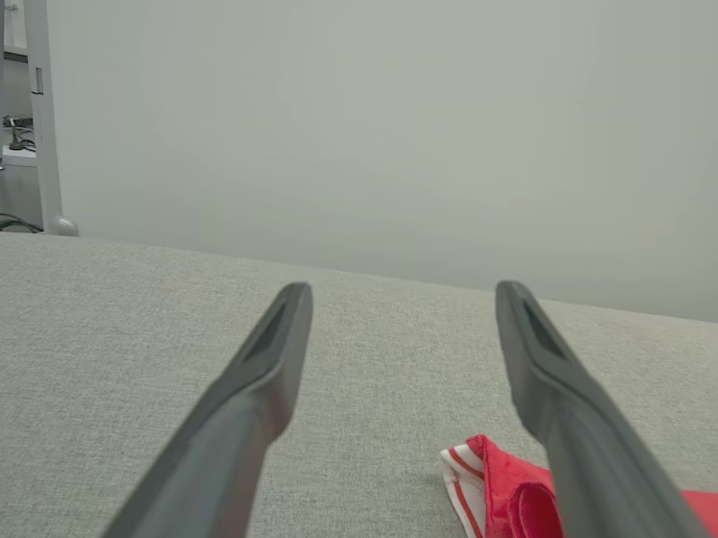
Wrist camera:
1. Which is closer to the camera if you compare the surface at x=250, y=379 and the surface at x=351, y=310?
The surface at x=250, y=379.
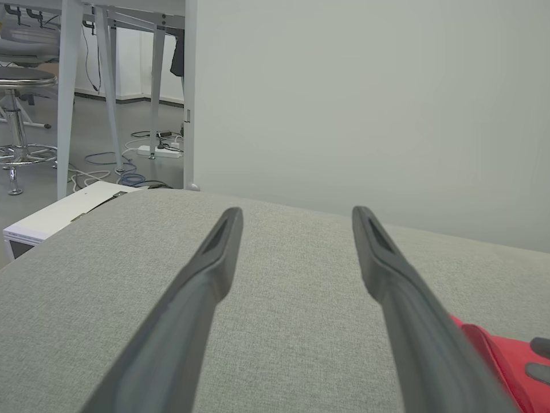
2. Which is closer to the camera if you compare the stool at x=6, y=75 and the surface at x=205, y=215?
The surface at x=205, y=215.
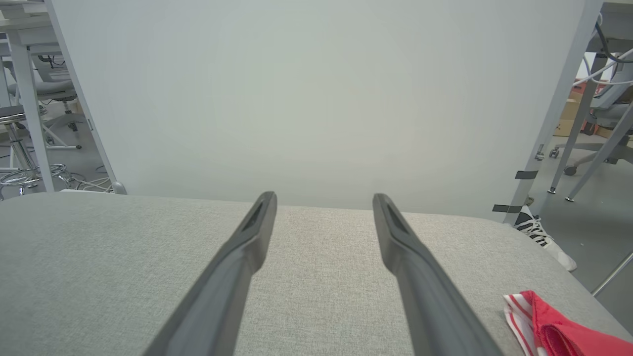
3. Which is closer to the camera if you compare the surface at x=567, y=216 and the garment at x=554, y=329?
The garment at x=554, y=329.
